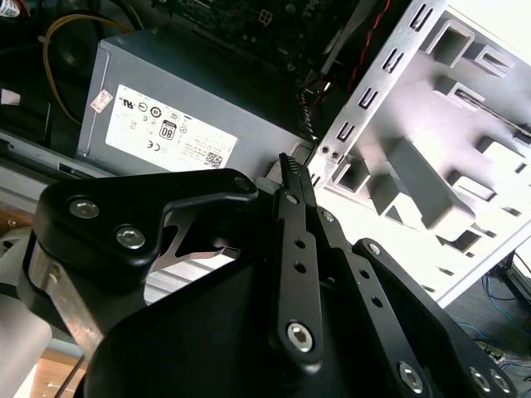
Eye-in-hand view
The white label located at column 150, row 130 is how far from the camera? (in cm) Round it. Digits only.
21
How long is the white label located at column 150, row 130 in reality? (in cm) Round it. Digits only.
8
